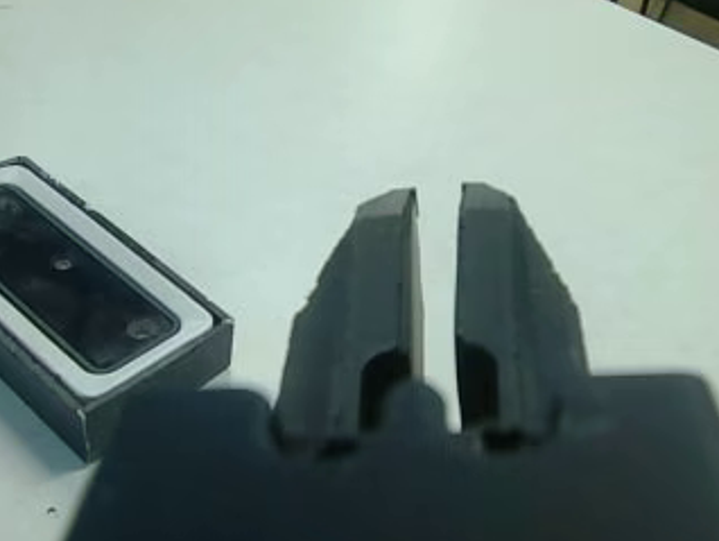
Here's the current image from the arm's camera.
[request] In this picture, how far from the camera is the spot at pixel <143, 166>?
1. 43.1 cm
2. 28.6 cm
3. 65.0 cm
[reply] 2
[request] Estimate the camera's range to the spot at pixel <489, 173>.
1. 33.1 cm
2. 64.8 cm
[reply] 1
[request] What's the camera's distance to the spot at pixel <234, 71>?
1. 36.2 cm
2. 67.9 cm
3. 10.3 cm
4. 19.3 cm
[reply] 1
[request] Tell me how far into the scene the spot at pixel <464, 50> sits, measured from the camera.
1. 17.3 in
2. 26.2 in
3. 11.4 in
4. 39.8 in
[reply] 1
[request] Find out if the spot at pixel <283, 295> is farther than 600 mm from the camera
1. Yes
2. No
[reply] 2
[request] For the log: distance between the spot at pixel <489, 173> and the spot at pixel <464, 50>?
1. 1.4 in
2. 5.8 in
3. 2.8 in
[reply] 2
